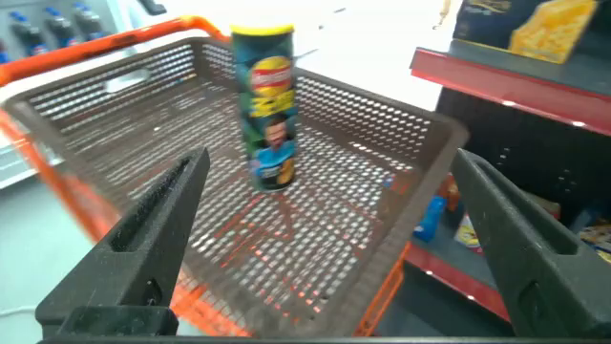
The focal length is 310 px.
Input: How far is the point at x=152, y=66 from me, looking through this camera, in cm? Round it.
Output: It's 56 cm away.
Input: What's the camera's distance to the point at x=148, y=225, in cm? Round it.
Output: I'd estimate 9 cm.
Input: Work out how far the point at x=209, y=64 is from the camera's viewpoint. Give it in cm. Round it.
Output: The camera is 60 cm from the point at x=209, y=64.
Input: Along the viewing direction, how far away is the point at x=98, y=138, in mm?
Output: It's 491 mm away.
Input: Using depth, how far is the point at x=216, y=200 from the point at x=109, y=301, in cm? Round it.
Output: roughly 36 cm
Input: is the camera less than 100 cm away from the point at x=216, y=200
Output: Yes.
